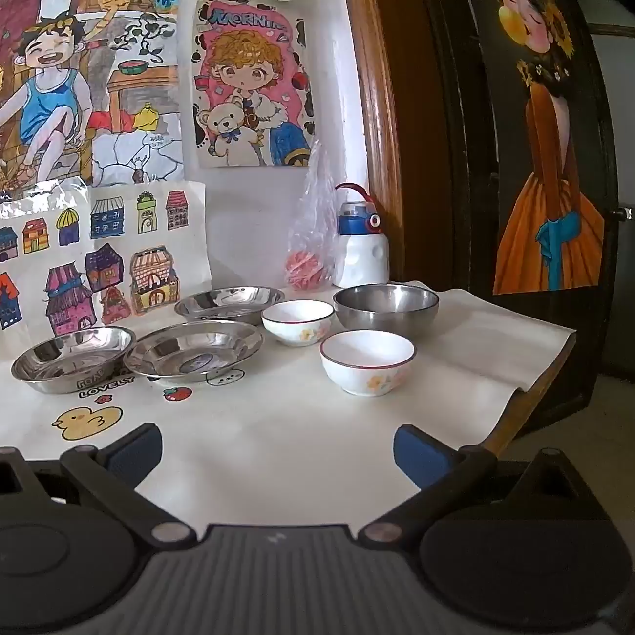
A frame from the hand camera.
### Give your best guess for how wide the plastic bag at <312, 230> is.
6.9 cm

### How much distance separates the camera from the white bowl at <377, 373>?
29.0 cm

